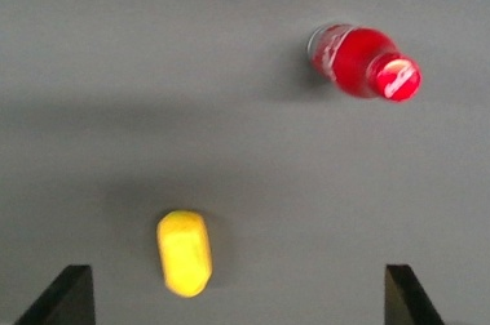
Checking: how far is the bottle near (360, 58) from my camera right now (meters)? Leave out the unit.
0.317
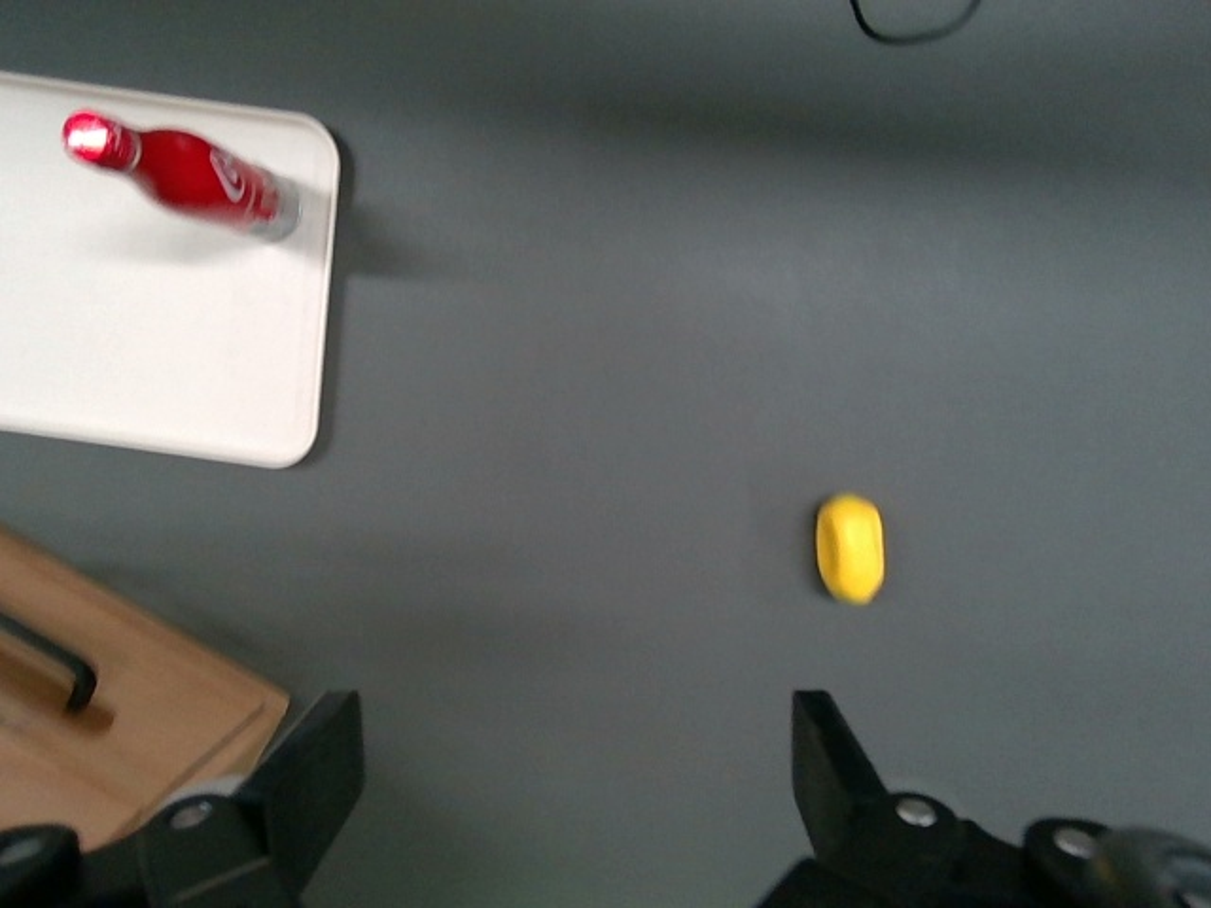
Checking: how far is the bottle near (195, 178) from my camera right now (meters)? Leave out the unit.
0.428
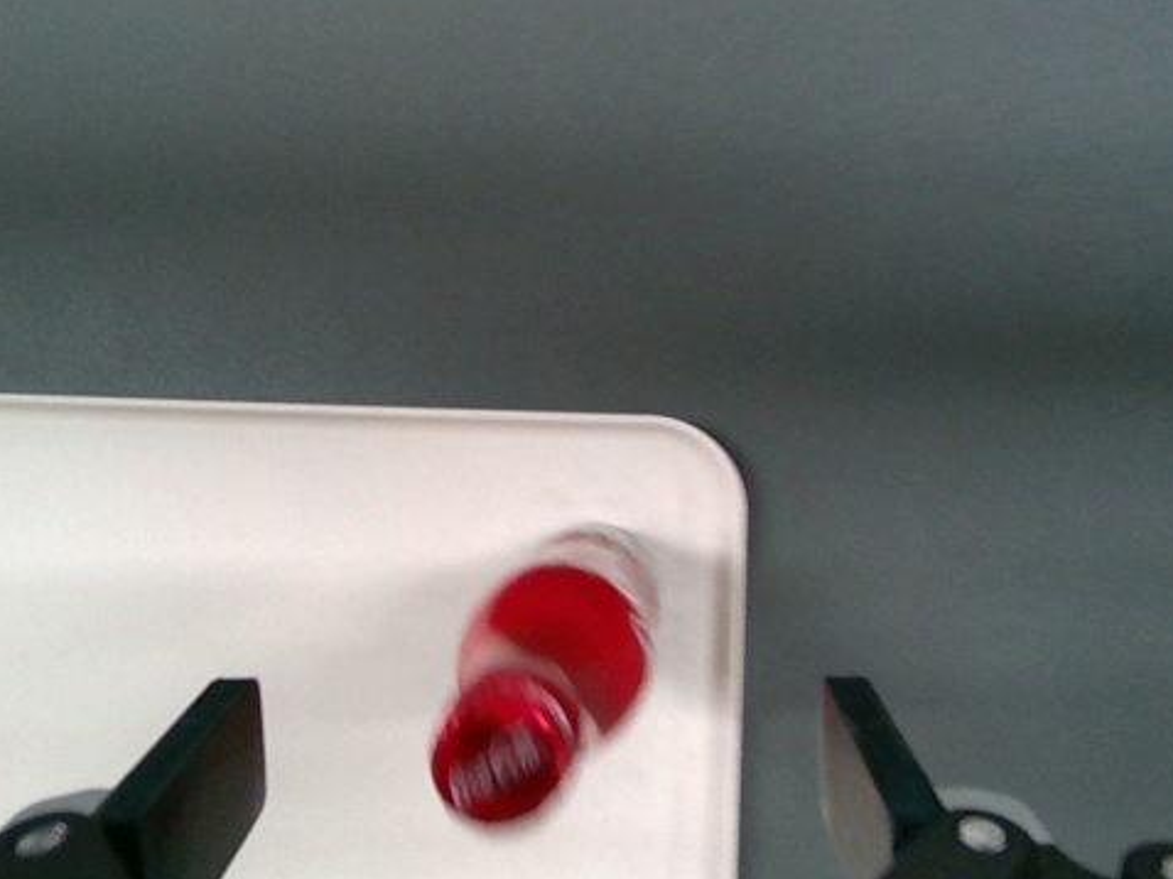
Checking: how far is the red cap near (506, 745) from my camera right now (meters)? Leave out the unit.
0.185
